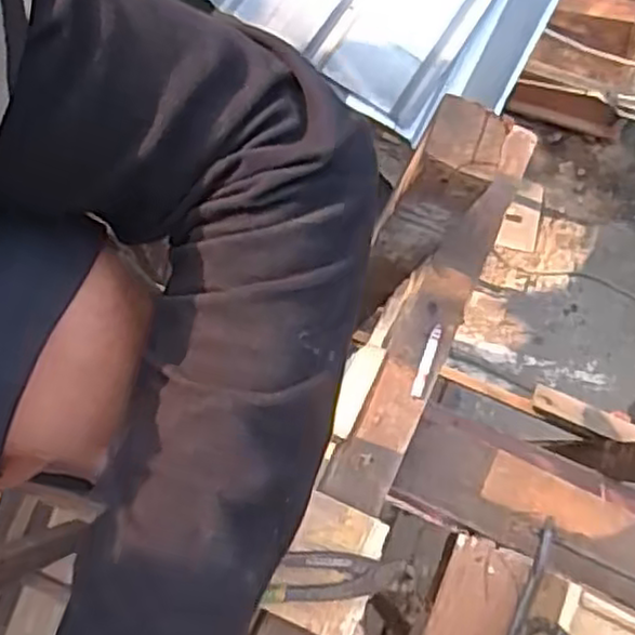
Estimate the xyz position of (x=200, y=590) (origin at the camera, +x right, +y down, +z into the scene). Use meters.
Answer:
(-0.034, 0.079, 0.231)

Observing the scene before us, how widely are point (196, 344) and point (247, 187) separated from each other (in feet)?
0.181

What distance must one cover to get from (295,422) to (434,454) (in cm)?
55.7

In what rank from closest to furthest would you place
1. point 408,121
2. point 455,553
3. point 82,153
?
1. point 82,153
2. point 455,553
3. point 408,121

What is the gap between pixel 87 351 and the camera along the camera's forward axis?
0.262m

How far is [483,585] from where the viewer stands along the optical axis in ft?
2.467

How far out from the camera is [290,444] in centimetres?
25.1

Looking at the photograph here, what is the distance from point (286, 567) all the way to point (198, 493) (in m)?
0.431

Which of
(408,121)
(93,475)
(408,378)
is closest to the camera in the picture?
(93,475)

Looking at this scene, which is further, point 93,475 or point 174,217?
point 93,475

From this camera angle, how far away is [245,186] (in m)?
0.252

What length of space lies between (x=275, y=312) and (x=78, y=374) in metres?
0.073

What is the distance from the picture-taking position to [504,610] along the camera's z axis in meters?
0.743

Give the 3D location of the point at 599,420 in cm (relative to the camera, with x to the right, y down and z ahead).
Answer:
(58.3, 20.8, 160.8)

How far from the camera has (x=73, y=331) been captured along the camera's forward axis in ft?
0.842

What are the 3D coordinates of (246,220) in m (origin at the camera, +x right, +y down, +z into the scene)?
(-0.024, -0.033, 0.251)

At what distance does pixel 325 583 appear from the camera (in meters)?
0.644

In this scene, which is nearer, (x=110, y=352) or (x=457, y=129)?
(x=110, y=352)

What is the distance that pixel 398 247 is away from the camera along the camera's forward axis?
729mm

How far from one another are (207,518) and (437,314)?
0.489 metres

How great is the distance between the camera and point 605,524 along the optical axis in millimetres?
771

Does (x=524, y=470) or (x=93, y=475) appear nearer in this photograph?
(x=93, y=475)

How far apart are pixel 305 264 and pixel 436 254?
50.2 cm
